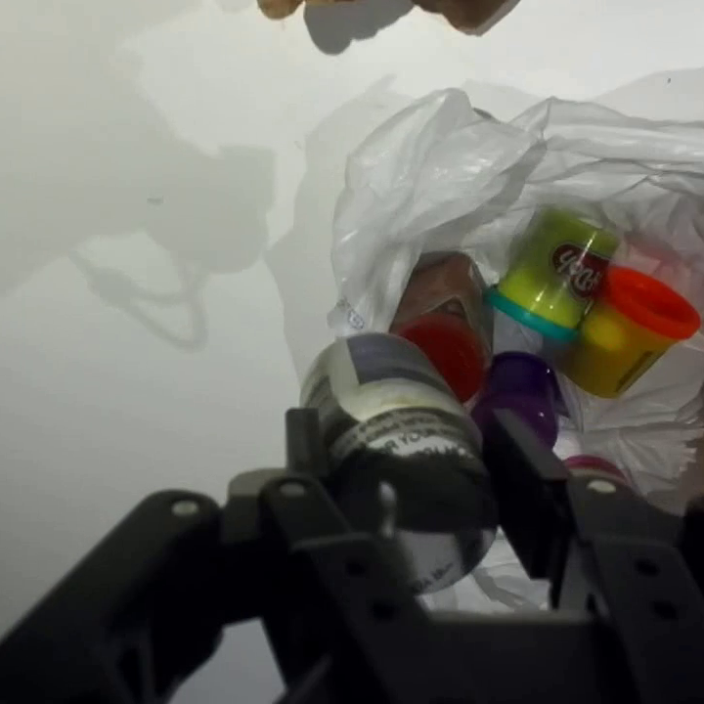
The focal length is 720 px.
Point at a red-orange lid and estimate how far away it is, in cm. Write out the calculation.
Pixel: (638, 294)
Edges: (604, 280), (698, 327)
Span in pixels = √((698 - 604)² + (327 - 280)²) = 105 px
Physical span ≈ 4.9 cm
Depth = focal length · physical span / span in pixels = 720 · 4.9 / 105 = 33.6 cm
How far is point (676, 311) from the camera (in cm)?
35.9
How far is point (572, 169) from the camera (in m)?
0.340
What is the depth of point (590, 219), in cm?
36.3
